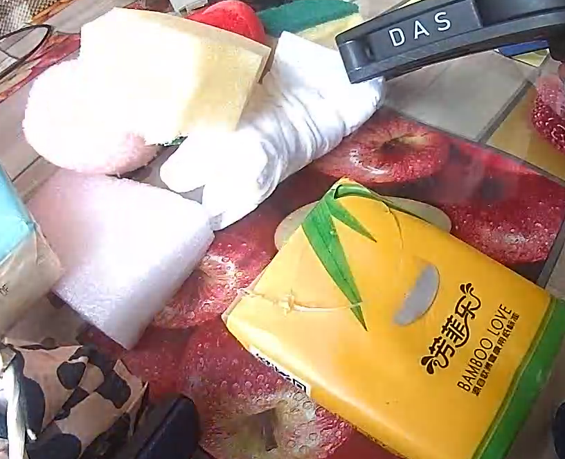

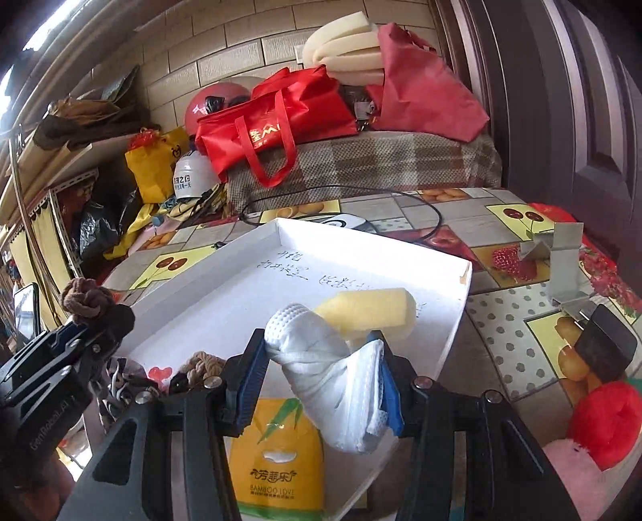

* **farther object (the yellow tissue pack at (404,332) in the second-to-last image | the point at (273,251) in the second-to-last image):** The point at (273,251) in the second-to-last image
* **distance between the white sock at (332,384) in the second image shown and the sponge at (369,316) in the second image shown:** 5.1cm
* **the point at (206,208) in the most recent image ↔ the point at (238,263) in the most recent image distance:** 47.2cm
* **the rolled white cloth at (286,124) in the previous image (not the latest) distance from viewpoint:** 15.5cm
